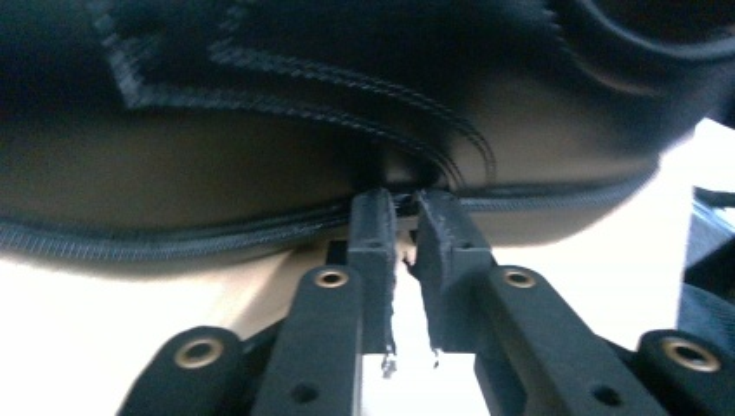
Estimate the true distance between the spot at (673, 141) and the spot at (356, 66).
Around 11.1cm.
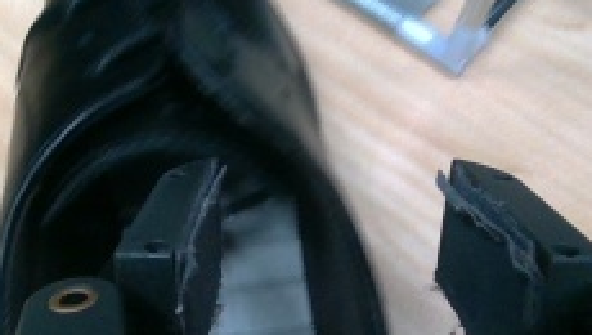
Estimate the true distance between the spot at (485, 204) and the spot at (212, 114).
Around 7.8cm.
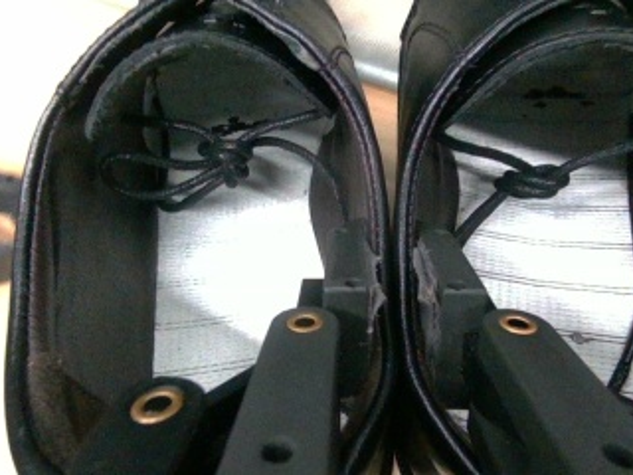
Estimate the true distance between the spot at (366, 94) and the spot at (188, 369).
Around 16.6cm.
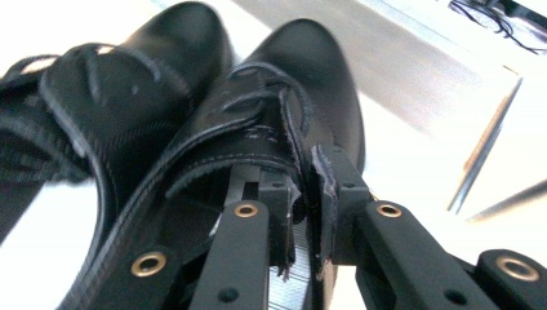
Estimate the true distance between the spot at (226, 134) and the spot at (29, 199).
Around 15.8cm.
